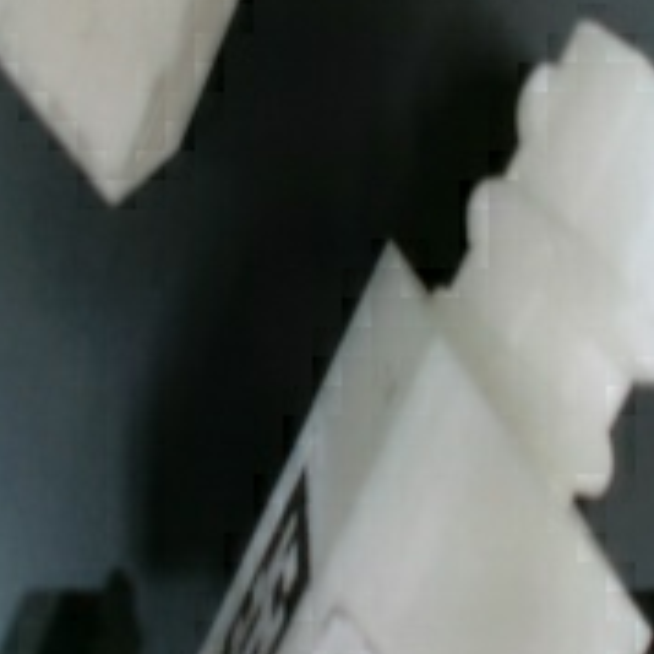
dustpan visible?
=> no
